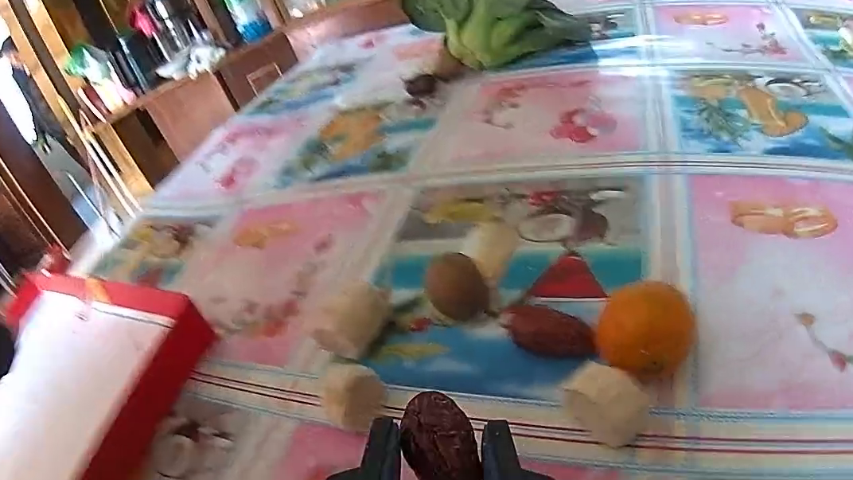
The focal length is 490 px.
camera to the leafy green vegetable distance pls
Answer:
0.329 metres.
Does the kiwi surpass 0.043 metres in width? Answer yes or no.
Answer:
No.
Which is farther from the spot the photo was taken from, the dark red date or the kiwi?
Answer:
The kiwi.
